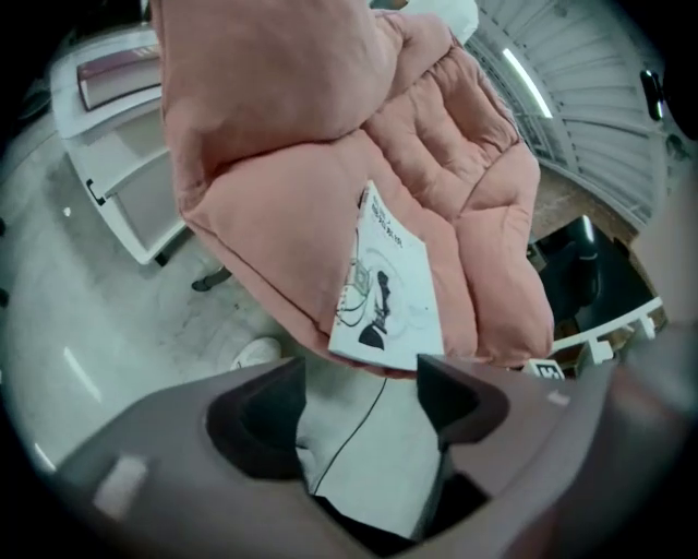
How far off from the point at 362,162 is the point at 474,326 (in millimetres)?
333

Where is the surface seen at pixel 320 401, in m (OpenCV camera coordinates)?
(-0.128, 0.416, 0.471)

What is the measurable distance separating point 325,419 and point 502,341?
571mm

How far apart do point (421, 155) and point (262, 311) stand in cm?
62.2

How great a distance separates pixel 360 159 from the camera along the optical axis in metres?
0.21

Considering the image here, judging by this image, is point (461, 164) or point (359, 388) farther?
point (359, 388)

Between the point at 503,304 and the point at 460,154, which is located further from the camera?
the point at 460,154

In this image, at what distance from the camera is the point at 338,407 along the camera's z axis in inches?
19.45

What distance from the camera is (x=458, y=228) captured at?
0.39 metres

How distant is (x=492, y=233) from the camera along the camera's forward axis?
0.33 m

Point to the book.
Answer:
(389, 287)

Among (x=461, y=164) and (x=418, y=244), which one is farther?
(x=461, y=164)

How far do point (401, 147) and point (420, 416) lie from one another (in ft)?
3.50

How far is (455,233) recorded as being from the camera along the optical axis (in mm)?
385

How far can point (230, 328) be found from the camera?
1.298ft

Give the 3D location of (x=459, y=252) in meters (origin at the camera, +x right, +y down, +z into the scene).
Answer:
(0.238, -0.058, 0.348)

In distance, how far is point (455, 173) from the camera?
372 mm

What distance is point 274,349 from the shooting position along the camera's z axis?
404mm
